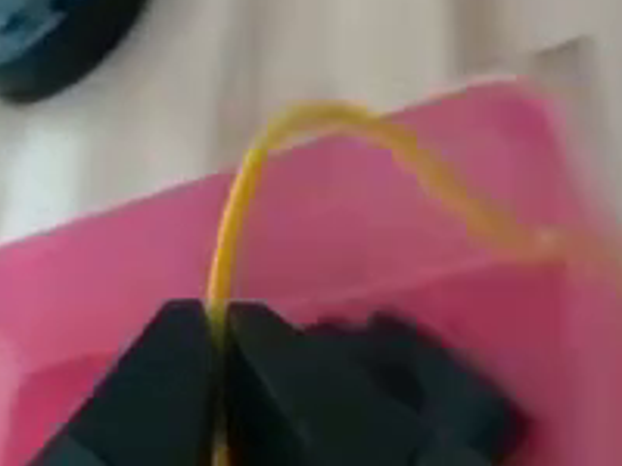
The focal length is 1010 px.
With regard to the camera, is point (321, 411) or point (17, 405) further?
point (17, 405)

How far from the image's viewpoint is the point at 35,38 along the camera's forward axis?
0.462 m

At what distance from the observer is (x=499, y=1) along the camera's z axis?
35.6 centimetres

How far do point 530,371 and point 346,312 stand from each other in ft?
0.202

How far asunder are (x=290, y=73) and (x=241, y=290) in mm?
101

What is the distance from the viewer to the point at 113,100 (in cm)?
45.1

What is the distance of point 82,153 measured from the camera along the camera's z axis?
1.458 feet

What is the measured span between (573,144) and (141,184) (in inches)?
6.93

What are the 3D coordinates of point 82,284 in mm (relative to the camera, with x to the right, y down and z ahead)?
(-79, 18, 341)

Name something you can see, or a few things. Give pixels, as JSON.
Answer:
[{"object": "yellow rubber band", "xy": [530, 237]}]

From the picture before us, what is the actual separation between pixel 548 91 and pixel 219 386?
0.256 metres

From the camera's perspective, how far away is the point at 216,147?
0.398 meters

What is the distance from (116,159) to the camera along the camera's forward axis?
16.83 inches

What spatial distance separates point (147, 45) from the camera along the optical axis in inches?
17.99

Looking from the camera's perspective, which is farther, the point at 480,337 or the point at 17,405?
the point at 17,405

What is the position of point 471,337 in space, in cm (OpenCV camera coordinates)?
(4.3, 2.9, 30.0)

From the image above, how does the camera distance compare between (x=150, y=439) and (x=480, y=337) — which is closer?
(x=150, y=439)

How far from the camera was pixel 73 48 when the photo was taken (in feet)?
1.521
